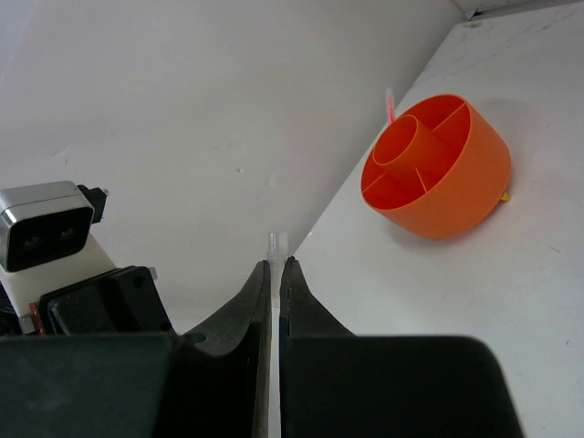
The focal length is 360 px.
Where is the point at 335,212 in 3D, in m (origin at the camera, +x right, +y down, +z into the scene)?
(0.075, -0.017, 0.655)

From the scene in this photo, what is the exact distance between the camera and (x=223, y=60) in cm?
58.5

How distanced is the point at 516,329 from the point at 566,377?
1.98 inches

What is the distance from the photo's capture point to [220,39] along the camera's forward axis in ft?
1.88

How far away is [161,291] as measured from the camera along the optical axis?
709mm

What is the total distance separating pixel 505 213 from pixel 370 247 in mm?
193

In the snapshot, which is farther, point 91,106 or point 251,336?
point 91,106

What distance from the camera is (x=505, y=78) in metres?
0.46

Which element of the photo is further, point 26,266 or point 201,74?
point 201,74

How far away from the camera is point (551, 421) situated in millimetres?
262

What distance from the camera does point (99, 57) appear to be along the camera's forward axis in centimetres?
54.4

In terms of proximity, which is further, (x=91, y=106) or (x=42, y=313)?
(x=91, y=106)

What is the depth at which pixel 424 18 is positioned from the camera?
0.63 m

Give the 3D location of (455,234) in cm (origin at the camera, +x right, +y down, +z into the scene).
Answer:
(17.2, 1.4, 38.2)

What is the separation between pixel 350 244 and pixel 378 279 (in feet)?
0.33

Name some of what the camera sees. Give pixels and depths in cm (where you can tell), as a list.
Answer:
- small clear cap [275,243]
- orange tub [437,168]: 36.7 cm
- pink pen [390,101]

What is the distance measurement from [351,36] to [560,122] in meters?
0.37

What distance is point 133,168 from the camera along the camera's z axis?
614 mm
